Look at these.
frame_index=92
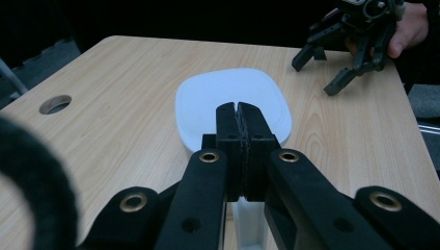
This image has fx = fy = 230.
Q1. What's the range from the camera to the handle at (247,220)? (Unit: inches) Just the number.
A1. 5

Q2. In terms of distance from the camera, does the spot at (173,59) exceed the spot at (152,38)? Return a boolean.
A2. false

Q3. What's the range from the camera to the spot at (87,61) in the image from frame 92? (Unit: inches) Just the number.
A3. 18

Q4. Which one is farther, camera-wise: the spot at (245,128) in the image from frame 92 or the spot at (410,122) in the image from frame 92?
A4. spot at (410,122) in the image from frame 92

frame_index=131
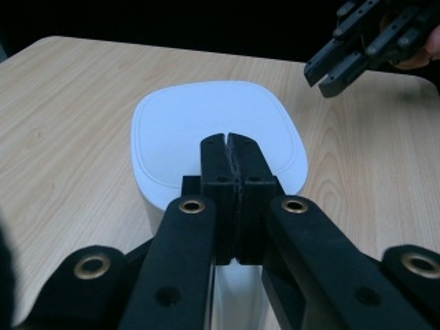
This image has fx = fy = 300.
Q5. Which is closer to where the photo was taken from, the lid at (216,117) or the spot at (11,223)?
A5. lid at (216,117)

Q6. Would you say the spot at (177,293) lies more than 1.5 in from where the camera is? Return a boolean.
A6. true

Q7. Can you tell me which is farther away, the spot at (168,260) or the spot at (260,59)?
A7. spot at (260,59)

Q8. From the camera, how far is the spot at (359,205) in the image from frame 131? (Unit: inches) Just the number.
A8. 10

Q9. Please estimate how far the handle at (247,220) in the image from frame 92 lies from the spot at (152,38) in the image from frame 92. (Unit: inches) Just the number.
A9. 19

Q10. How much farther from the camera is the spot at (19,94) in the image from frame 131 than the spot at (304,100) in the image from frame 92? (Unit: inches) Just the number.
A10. 2

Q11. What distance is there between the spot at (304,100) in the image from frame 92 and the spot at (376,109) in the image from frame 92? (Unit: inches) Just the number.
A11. 4

